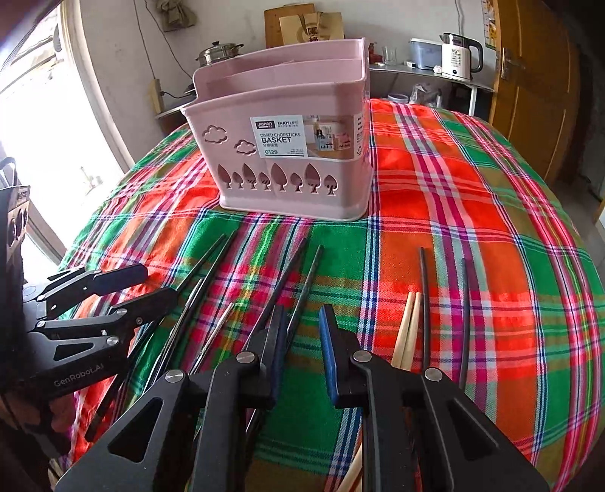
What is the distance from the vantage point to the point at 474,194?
0.595 feet

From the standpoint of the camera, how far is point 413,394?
6.2cm

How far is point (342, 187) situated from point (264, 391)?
145 mm

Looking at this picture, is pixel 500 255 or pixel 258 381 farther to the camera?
pixel 500 255

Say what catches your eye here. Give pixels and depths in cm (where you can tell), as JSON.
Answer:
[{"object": "pink divided chopstick basket", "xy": [287, 170], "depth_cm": 17.0}, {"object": "wooden door", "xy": [537, 76]}, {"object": "white kettle", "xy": [459, 55]}]

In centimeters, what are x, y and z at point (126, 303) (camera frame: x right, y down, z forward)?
(-11.0, 3.1, 11.4)

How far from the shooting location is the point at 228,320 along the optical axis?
0.473ft

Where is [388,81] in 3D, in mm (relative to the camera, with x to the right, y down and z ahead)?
(531, -1043, 1047)

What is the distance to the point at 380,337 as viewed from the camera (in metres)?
0.12

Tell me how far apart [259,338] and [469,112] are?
1.28 meters

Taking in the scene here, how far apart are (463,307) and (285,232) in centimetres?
14.3

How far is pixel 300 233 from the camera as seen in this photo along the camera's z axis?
181 mm

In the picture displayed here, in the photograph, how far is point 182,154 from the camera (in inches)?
13.67

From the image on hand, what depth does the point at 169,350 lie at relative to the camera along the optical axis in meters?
0.13

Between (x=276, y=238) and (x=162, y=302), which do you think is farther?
(x=276, y=238)

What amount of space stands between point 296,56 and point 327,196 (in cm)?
14.4

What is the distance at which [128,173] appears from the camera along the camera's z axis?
0.37 meters

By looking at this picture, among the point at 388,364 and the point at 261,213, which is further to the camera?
the point at 261,213
